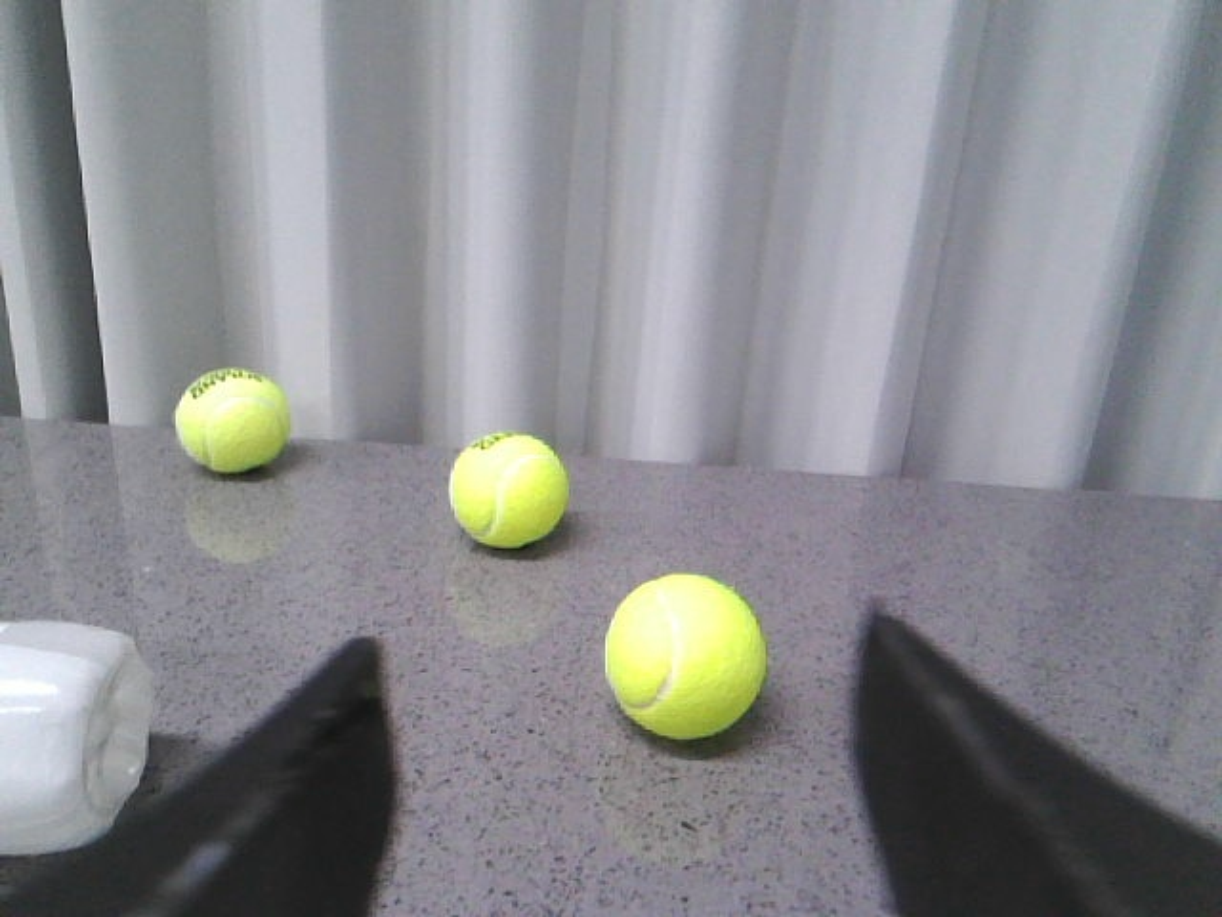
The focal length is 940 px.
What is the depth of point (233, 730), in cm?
38.5
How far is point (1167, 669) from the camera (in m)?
0.476
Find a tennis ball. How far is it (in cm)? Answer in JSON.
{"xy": [684, 639], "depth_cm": 37.3}
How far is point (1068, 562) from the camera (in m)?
0.583
